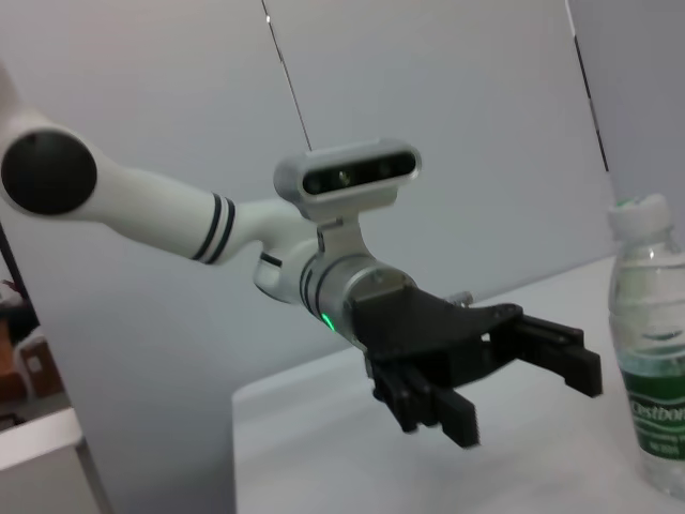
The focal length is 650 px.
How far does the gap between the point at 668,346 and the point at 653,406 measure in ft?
0.123

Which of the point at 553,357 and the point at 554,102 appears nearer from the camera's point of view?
the point at 553,357

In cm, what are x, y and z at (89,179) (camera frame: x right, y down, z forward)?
(-19.5, -5.9, 49.0)

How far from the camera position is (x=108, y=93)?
2.651 feet

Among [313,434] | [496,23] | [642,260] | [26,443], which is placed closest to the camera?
[642,260]

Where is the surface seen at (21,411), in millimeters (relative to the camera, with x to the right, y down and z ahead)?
(-1916, 896, 3827)

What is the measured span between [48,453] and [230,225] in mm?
1230

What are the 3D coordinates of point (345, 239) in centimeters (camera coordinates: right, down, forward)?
(-0.4, -1.5, 50.5)

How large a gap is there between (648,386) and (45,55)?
752mm

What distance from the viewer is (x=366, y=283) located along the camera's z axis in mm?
461

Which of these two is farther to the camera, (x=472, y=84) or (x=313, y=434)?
(x=472, y=84)

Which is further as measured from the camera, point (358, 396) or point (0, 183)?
point (358, 396)

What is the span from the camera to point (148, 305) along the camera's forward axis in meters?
0.841

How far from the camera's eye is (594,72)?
34.85 inches

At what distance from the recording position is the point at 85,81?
0.802 m

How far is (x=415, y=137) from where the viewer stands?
0.887m

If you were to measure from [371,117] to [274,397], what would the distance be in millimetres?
388

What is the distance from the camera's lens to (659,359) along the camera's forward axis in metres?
0.362

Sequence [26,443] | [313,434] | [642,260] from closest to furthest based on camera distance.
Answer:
[642,260] → [313,434] → [26,443]

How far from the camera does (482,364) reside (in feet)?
1.269

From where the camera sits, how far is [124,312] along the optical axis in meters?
0.836

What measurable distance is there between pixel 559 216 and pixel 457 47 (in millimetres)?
280

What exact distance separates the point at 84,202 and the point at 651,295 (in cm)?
39.6
